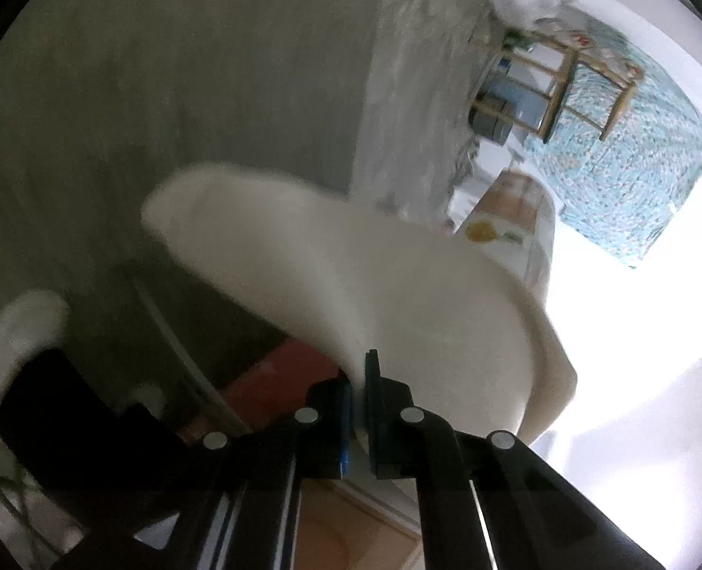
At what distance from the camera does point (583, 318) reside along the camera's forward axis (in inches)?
64.72

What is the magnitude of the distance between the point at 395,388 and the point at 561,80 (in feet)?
4.06

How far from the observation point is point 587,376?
130.8 centimetres

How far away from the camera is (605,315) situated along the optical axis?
155.9cm

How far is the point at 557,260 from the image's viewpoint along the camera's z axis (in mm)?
1769

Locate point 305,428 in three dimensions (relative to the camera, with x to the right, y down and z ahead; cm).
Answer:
(-1.3, 4.0, 7.5)

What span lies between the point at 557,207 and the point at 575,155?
0.40 meters

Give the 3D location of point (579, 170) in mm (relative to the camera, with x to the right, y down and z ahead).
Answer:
(1438, -733, 1326)

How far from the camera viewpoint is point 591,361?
1369mm

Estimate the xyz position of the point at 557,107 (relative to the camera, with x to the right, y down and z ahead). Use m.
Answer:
(0.814, -0.713, 0.778)

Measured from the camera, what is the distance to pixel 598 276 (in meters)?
1.59

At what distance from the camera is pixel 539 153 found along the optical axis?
1443 millimetres

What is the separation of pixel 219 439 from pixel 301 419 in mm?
25

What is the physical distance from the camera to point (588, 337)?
1.51 meters

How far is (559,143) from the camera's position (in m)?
1.32
